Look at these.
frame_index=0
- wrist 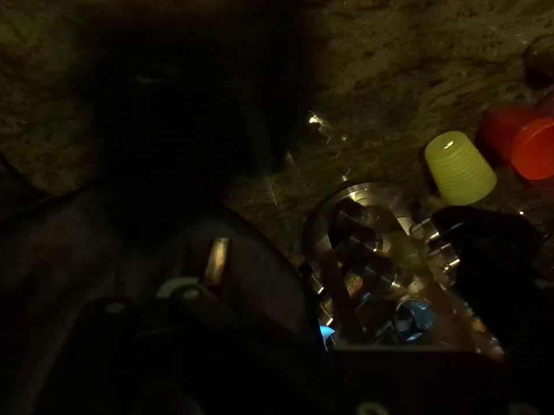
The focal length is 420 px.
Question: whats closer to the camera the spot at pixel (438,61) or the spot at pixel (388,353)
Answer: the spot at pixel (388,353)

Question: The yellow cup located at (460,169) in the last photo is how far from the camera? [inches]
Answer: 22.6 in

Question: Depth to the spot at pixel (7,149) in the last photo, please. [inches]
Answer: 20.2 in

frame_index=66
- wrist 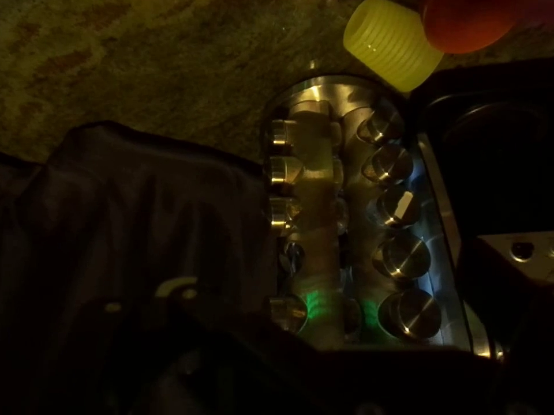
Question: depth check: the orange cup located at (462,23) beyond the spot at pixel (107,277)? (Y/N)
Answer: N

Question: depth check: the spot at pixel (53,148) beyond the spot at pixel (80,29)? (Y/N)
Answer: Y

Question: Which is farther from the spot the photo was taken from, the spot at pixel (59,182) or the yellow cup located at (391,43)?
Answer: the spot at pixel (59,182)

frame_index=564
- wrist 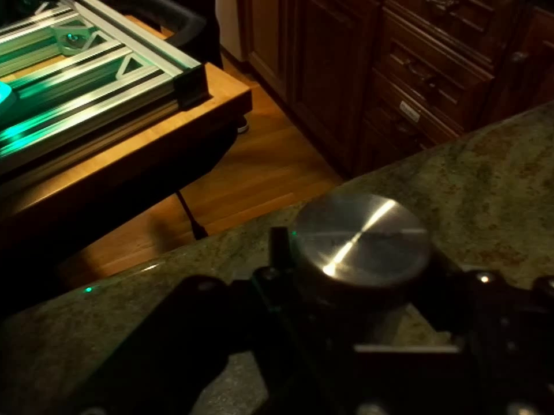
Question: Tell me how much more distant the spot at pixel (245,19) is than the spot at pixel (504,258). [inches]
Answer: 62.2 in

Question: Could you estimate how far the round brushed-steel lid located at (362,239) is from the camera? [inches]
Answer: 5.4 in

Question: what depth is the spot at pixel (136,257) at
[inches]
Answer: 56.0 in

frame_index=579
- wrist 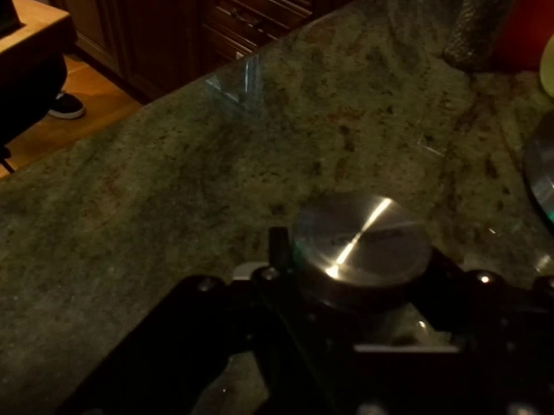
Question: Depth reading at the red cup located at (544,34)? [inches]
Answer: 14.5 in

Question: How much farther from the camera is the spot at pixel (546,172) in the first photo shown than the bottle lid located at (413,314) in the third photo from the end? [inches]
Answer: 6.7 in

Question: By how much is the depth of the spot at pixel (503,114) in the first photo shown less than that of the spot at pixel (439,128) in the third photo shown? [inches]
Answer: 17.7 in

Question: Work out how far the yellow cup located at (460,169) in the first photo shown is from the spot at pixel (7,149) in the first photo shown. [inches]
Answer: 22.9 in

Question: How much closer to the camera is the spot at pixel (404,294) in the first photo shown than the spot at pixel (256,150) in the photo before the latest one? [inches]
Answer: 51.7 in

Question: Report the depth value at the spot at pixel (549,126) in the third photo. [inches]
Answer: 15.7 in

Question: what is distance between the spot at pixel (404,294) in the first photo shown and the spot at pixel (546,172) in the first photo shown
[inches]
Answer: 10.0 in

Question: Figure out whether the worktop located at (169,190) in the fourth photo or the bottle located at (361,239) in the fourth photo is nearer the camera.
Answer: the bottle

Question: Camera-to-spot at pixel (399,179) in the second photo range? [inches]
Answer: 18.1 in

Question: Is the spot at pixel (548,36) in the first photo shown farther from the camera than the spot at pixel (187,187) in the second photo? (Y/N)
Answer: N

